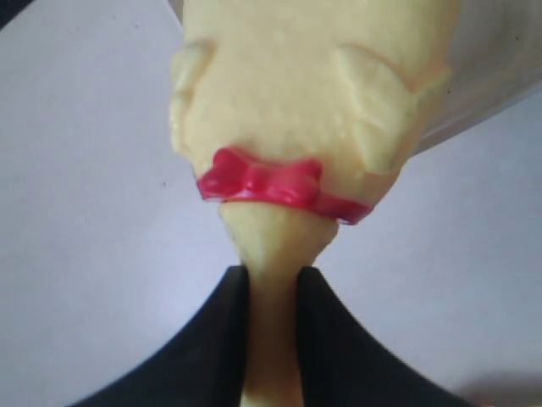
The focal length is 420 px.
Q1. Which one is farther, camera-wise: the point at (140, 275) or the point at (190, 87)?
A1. point at (140, 275)

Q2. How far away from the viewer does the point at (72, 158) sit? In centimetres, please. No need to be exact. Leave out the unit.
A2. 39

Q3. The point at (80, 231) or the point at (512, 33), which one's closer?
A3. point at (512, 33)

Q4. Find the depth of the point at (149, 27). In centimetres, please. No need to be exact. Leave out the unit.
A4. 35

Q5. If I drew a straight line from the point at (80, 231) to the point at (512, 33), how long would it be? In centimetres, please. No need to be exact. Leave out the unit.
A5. 38

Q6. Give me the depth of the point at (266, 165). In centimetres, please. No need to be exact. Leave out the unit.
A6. 11

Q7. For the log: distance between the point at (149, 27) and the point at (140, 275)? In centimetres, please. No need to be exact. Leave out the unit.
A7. 21

